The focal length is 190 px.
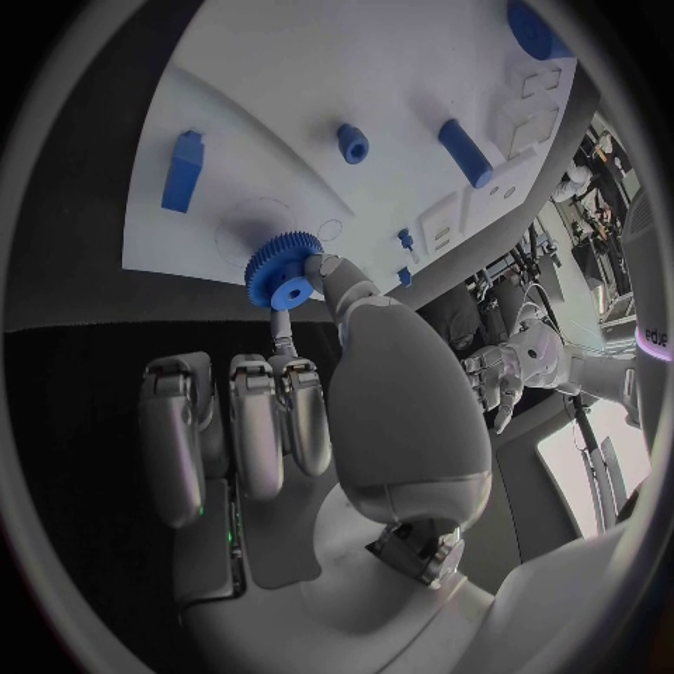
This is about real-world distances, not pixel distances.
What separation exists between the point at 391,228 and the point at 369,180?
0.081 m

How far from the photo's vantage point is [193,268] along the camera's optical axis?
11.4 cm

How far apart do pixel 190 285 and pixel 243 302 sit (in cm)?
6.5

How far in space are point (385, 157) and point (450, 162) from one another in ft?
0.262

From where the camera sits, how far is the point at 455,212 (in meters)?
0.180

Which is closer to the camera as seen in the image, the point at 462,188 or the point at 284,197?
the point at 284,197

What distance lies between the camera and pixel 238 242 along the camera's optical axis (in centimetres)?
11.8

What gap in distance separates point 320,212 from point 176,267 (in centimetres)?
11.0

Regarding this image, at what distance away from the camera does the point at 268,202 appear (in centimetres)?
10.3

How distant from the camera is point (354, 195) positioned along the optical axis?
0.111 metres

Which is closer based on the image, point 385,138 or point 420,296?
point 385,138

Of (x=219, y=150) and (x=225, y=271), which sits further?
(x=225, y=271)

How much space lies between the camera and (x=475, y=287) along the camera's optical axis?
4.383 feet

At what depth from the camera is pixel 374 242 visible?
18.9 cm

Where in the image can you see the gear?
(287,271)

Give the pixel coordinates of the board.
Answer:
[281, 84]

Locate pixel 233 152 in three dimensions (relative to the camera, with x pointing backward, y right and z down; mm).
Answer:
(-68, -47, -72)

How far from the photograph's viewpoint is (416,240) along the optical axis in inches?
8.57

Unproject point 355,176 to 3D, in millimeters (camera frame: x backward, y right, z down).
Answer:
(-96, 14, -76)
